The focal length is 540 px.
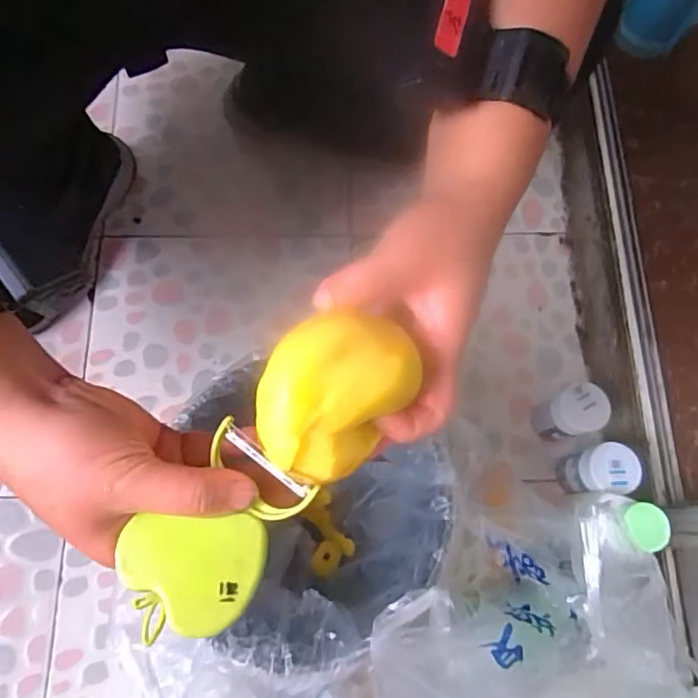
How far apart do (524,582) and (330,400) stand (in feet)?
0.952

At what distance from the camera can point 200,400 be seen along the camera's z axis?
0.396 metres

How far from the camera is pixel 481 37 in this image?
27.8cm

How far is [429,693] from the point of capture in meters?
0.391

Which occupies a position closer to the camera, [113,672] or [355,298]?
[355,298]

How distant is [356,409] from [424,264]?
0.262 feet

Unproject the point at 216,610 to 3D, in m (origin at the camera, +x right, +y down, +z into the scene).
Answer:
(-0.056, 0.109, 0.226)

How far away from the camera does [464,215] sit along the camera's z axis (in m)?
0.274

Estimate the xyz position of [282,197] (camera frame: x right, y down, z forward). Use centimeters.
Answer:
(-8.6, -19.5, 69.3)

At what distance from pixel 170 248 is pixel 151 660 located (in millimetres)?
473

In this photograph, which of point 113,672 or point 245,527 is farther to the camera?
point 113,672

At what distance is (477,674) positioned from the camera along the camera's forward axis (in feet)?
1.261

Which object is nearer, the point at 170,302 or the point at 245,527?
the point at 245,527

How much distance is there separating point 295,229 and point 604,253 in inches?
14.96

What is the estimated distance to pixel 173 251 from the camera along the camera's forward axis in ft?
2.222

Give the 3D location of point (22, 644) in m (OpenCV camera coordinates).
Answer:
(-0.331, 0.299, 0.546)

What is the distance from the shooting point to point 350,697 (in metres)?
0.427

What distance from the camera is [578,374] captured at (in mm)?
651

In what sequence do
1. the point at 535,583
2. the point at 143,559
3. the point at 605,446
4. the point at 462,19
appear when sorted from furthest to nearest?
the point at 605,446 → the point at 535,583 → the point at 462,19 → the point at 143,559

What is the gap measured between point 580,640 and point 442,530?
0.134m

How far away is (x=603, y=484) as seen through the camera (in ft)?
1.697

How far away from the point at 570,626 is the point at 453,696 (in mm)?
100

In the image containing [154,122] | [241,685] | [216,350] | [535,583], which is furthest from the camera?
[154,122]
